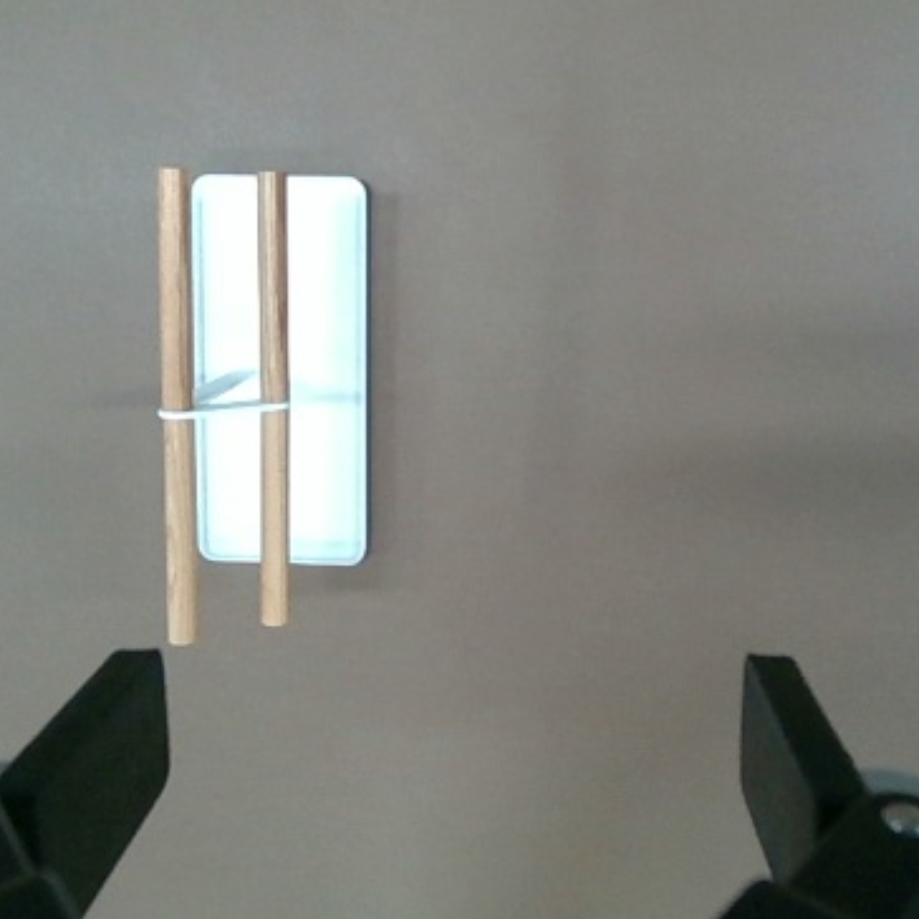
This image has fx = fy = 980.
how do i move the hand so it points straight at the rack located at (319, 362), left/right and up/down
left 11.0 cm; up 1.3 cm
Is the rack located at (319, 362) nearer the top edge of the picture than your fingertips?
yes
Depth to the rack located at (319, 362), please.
59.8 cm
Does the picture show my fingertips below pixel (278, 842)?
no
